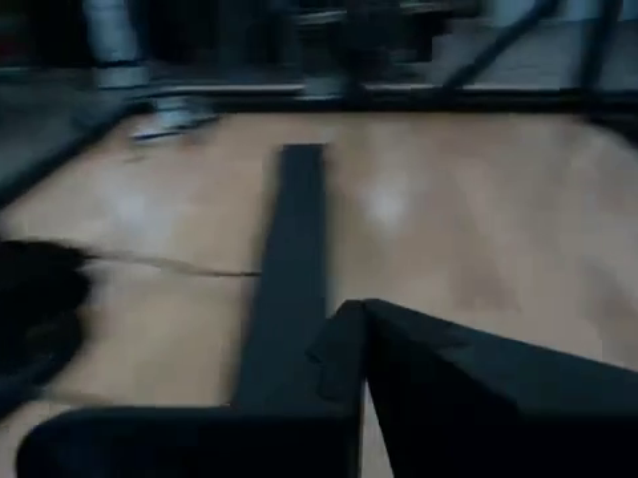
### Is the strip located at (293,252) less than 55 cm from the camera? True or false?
True

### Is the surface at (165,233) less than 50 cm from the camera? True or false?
True

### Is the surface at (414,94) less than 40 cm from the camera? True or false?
False

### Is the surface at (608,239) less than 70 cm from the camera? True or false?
True

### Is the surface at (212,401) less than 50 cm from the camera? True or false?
True

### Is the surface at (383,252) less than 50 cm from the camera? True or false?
True

